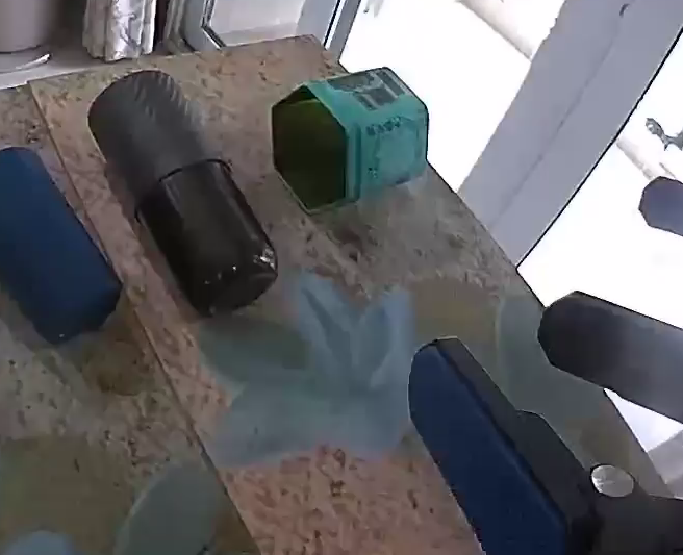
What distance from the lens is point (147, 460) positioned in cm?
36.5

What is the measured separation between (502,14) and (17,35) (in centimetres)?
199.8

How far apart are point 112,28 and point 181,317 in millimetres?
1407

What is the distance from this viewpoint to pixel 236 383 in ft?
1.367

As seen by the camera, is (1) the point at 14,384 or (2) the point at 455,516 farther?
(2) the point at 455,516

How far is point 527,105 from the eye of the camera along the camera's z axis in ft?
3.165

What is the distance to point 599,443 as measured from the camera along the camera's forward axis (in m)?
0.497

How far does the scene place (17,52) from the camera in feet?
4.979

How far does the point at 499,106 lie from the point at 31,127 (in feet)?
6.603

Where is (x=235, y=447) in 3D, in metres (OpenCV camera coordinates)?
(-0.062, 0.108, 0.393)

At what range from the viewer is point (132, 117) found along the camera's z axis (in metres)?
0.420

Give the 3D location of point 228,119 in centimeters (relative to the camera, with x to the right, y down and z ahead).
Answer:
(-10.1, -14.3, 56.0)

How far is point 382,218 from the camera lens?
1.815 ft

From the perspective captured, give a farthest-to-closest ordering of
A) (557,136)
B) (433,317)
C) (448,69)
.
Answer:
(448,69) → (557,136) → (433,317)

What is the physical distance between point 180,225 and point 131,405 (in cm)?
12.0

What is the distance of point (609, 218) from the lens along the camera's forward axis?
7.015ft

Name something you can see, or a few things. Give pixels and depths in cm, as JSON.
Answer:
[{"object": "granite table", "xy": [354, 552], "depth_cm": 38.1}, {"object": "dark blue cup", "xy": [31, 245], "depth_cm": 34.7}, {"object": "black cylinder cup", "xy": [182, 193], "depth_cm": 40.5}, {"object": "green carton", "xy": [351, 137], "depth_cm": 45.4}]
